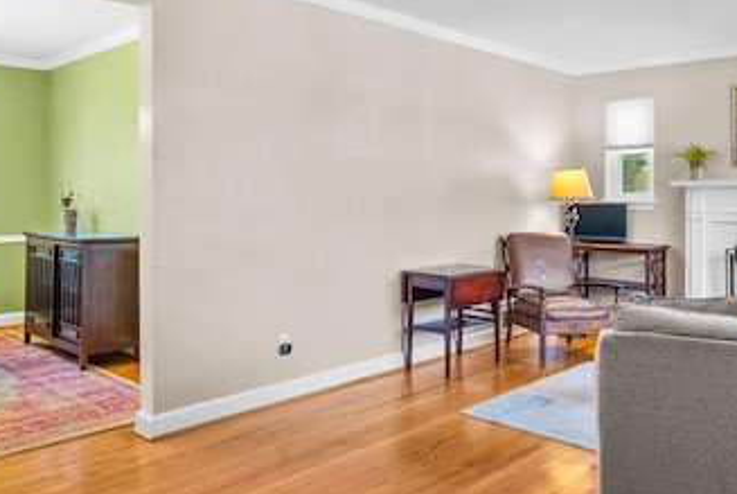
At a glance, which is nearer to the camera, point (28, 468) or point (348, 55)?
point (28, 468)

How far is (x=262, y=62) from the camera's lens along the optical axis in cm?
407

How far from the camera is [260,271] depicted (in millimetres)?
4126

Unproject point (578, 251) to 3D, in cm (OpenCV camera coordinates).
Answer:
(203, 3, 642)

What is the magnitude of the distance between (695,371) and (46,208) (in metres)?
6.51

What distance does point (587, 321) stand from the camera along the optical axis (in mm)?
4901

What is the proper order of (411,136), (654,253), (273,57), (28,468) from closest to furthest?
(28,468) < (273,57) < (411,136) < (654,253)

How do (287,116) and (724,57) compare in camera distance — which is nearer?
(287,116)

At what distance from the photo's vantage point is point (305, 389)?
4.37 m

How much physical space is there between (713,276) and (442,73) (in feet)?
9.85

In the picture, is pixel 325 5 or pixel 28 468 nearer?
pixel 28 468

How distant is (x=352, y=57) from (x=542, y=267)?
2.31 m

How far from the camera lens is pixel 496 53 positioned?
5.76 meters

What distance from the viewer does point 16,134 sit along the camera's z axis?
673cm

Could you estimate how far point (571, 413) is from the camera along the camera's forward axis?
12.6ft

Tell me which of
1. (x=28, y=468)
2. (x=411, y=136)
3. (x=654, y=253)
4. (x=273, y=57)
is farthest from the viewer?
(x=654, y=253)

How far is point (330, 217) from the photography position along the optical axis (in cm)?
451

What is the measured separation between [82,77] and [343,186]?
3.21m

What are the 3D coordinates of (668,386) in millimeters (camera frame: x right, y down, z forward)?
(989, 455, 2205)

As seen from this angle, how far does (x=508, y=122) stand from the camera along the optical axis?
5964 mm

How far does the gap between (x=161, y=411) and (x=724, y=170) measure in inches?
199

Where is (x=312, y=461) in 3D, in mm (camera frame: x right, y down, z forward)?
(-258, 1008, 3293)

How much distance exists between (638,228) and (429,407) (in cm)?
340
